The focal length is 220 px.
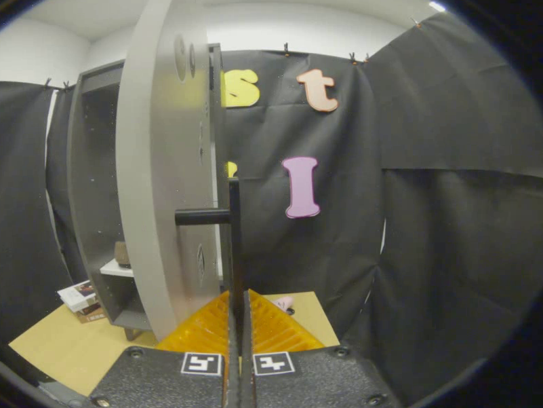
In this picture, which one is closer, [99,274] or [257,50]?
[99,274]

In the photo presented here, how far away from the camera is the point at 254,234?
100.3cm

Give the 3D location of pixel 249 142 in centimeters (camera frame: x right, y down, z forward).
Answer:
(-9.4, -32.0, 95.1)

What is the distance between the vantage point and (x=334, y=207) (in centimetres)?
102.0

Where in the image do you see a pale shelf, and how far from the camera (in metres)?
[116, 269], 0.457 metres

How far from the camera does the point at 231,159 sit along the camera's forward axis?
950 millimetres

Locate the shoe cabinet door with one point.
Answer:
[161,184]

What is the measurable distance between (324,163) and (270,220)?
39.9 centimetres

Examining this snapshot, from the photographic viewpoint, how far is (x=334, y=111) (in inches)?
38.18

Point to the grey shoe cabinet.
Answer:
(93, 184)

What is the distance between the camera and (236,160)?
953mm

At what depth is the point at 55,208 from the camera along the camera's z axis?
78.1 cm

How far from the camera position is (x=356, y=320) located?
1114 mm

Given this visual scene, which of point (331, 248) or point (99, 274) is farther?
point (331, 248)

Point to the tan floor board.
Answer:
(79, 350)

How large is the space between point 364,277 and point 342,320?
0.353 metres

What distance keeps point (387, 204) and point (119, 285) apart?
3.973 ft

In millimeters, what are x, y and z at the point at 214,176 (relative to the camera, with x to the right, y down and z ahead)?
(-116, -65, 437)

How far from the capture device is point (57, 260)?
0.757 meters

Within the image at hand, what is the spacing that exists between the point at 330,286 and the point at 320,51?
151.2 cm
